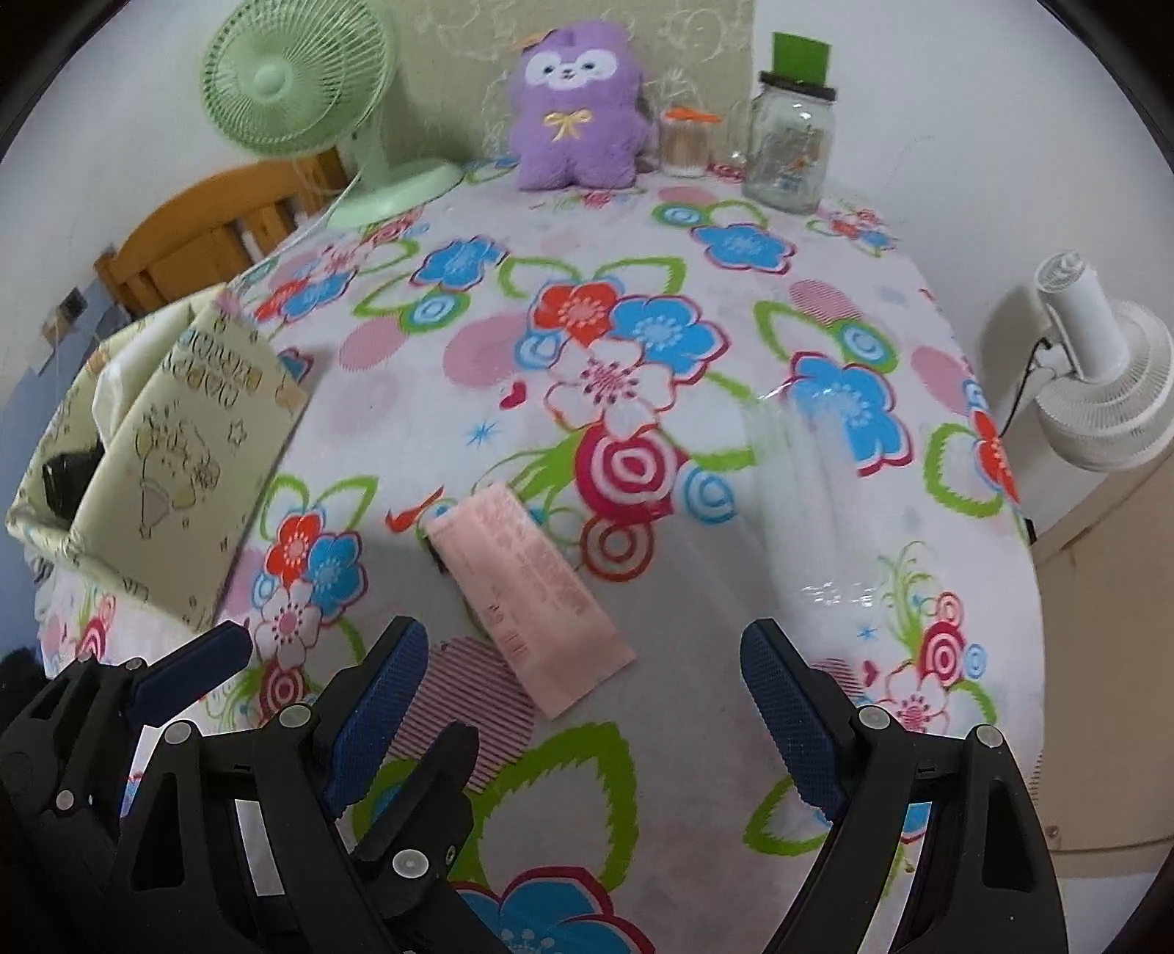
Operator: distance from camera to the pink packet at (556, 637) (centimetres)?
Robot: 16 cm.
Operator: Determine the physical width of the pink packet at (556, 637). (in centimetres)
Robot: The pink packet at (556, 637): about 4 cm.
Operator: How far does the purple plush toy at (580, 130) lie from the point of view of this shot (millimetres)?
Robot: Maybe 322 mm.
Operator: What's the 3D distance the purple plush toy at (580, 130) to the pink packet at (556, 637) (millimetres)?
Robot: My estimate is 433 mm.
